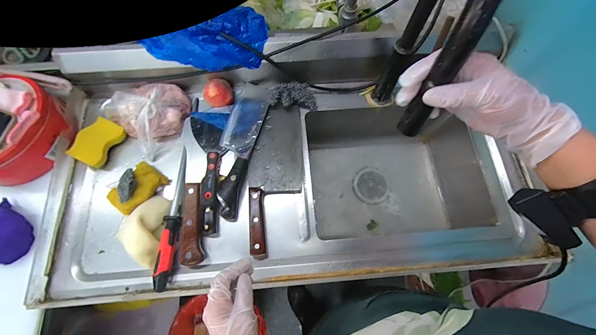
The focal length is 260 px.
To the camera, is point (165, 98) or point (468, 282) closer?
point (165, 98)

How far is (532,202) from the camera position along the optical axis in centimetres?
28.9

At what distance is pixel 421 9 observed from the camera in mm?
429

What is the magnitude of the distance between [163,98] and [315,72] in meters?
0.370

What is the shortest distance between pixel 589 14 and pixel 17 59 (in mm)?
1215

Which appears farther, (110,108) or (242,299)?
(110,108)

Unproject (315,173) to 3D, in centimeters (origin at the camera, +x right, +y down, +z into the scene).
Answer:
(5.2, 1.9, 79.0)

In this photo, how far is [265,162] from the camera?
58.2cm

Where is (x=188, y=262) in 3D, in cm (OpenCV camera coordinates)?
(-20.9, 18.1, 49.5)

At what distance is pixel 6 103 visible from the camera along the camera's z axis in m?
0.513

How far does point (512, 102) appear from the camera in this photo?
26.4 cm

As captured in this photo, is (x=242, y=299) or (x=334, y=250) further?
(x=334, y=250)

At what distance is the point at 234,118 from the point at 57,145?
0.371 m

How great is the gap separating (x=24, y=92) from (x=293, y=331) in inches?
49.30

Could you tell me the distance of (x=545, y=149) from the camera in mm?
275

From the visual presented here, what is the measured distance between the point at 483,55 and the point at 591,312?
593 mm

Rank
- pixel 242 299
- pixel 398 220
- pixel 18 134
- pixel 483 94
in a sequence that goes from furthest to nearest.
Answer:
1. pixel 398 220
2. pixel 18 134
3. pixel 242 299
4. pixel 483 94

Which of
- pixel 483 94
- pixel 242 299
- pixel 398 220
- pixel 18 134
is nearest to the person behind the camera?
pixel 483 94

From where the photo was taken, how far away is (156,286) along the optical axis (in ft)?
1.580

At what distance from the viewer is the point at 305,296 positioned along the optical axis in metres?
1.202

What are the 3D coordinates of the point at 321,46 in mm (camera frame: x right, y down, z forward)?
(51, -267, 569)

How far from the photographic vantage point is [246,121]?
59.8 centimetres

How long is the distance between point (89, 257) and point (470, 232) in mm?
798
